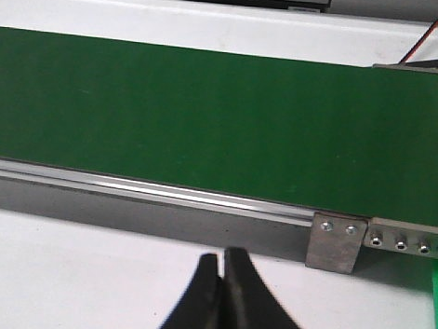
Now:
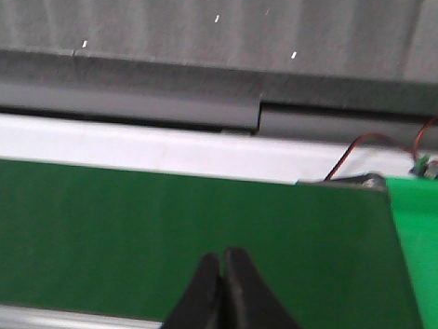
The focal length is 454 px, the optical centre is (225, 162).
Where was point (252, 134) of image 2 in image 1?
[322, 11]
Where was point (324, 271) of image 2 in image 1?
[396, 157]
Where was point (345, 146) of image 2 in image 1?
[426, 26]
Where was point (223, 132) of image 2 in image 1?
[290, 9]
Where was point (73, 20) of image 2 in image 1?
out of view
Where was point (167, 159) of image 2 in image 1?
[232, 38]
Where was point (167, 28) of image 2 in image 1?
out of view
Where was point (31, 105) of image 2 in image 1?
out of view
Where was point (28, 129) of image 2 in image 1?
[91, 4]
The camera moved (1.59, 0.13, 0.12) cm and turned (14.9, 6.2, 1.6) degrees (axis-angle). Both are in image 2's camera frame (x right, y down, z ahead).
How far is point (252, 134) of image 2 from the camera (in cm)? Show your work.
In image 1: (322, 11)
Lens distortion: small
Without the rotation = (322, 11) rotated by (-14.9, -6.2, -1.6) degrees = (265, 134)
Disparity in x = 265 - 252 = 13 px
Pixels from centre = 265 - 225 = 40 px
Depth = (focal length × move right - pixels from centre × move ahead) / disparity = (454 × 1.59 - 40 × 0.12) / 13 = (721.86 - 4.8) / 13 = 717.06 / 13 = 55.2 cm
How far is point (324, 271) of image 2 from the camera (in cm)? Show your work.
In image 1: (396, 157)
Lens distortion: small
Without the rotation = (396, 157) rotated by (-14.9, -6.2, -1.6) degrees = (347, 271)
Disparity in x = 347 - 324 = 23 px
Pixels from centre = 347 - 225 = 122 px
Depth = (focal length × move right - pixels from centre × move ahead) / disparity = (454 × 1.59 - 122 × 0.12) / 23 = (721.86 - 14.64) / 23 = 707.22 / 23 = 30.7 cm
